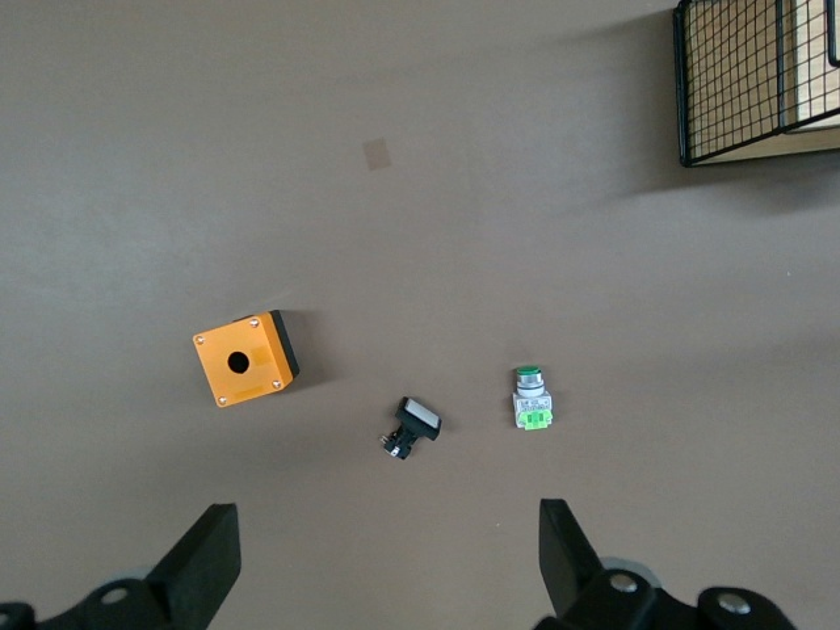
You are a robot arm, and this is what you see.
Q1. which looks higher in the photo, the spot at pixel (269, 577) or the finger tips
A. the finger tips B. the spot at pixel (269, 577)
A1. A

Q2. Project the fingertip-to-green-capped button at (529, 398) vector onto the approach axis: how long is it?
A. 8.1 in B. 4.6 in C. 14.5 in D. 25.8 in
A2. C

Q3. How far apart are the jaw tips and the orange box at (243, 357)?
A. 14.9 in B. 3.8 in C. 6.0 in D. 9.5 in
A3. A

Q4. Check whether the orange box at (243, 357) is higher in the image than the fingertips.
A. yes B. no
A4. A

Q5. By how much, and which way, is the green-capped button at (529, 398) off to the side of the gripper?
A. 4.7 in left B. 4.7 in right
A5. B

